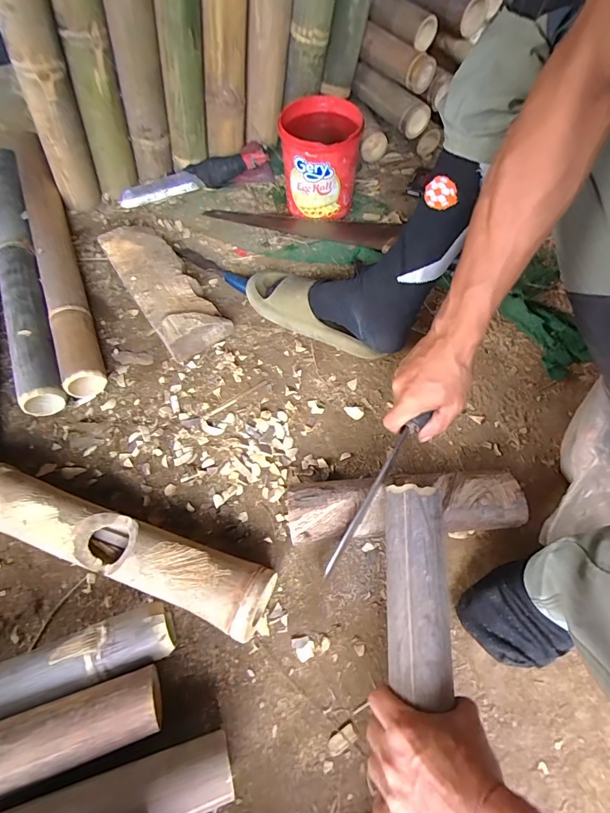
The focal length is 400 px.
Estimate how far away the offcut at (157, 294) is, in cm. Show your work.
Edges: (120, 227), (205, 351)
True size ≈ 25.6 cm
Size in pixels = √((205 − 120)² + (351 − 227)²) = 150 px
Distance from the camera = focal length × true size ÷ size in pixels = 400 × 25.6 ÷ 150 = 68.3 cm
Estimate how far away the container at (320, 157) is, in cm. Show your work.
Edges: (320, 94), (320, 219)
True size ≈ 22.9 cm
Size in pixels = 219 − 94 = 125 px
Distance from the camera = focal length × true size ÷ size in pixels = 400 × 22.9 ÷ 125 = 73.3 cm
